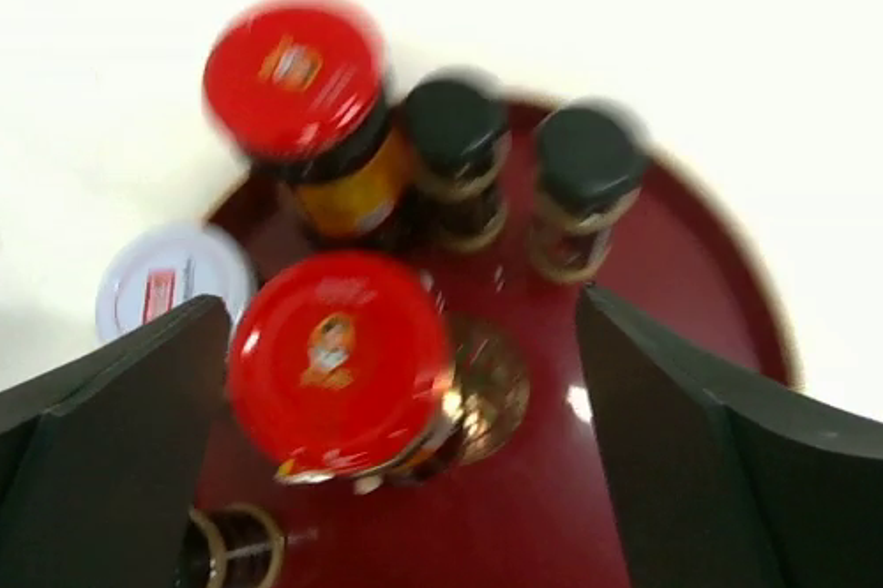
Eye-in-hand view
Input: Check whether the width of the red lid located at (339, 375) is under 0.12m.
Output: yes
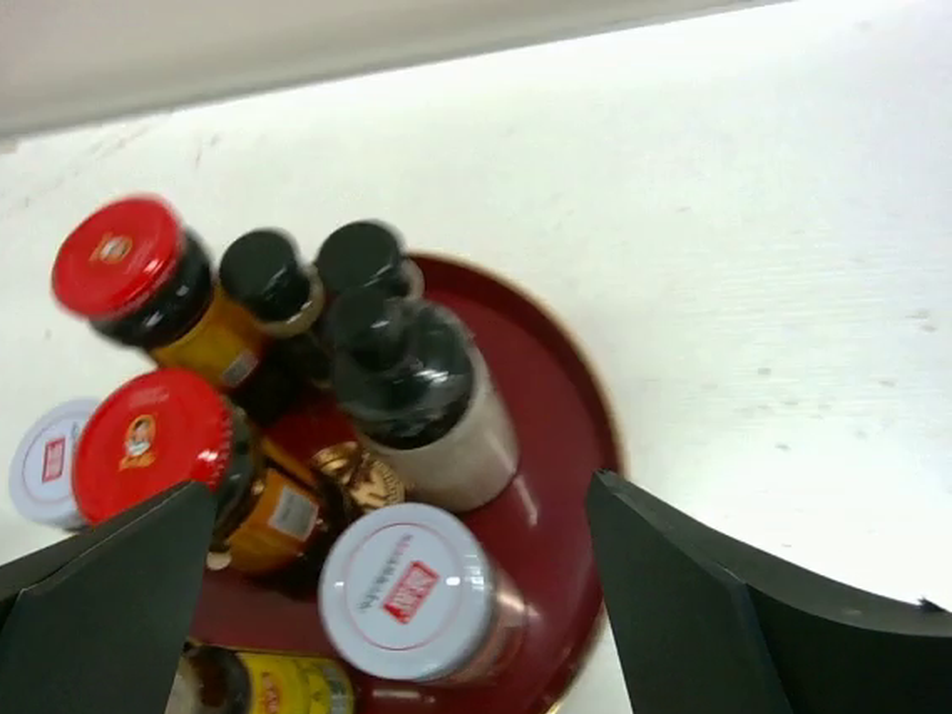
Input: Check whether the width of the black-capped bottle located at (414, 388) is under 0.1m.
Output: yes
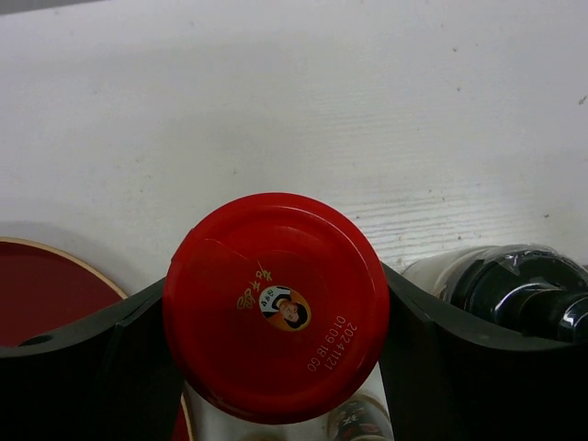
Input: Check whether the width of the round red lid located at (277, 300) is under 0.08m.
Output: yes
